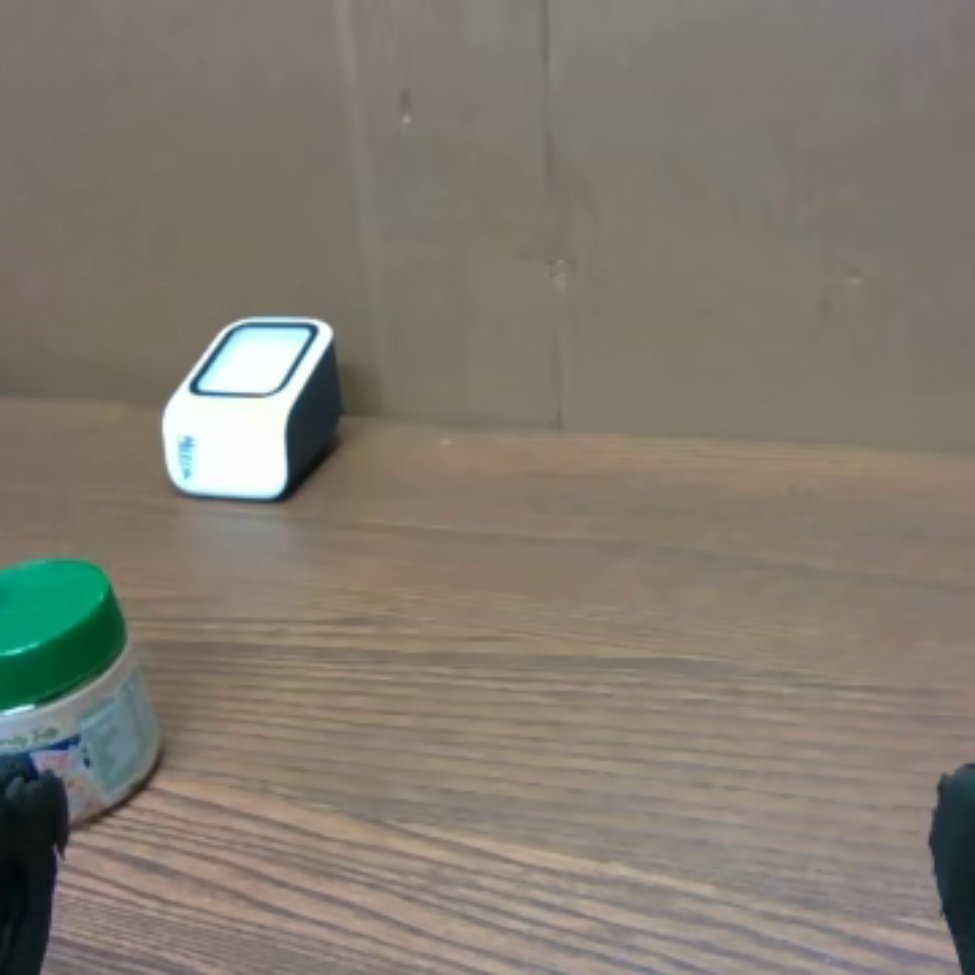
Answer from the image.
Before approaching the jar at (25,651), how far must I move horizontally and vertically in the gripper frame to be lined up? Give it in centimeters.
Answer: 16.8 centimeters to the left; 10.4 centimeters down.
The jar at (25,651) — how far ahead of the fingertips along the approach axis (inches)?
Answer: Approximately 6.8 inches.
